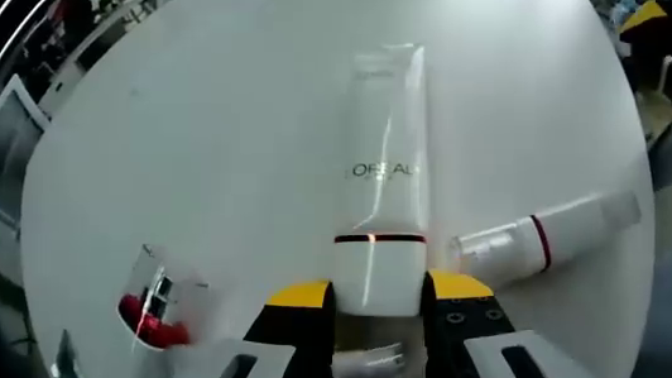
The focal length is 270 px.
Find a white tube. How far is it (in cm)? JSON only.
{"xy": [379, 268], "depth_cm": 9.9}
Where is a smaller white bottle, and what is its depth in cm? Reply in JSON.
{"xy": [505, 254], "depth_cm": 10.1}
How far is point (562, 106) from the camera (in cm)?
18.4
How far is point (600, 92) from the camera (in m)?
0.193
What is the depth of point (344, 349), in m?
0.102
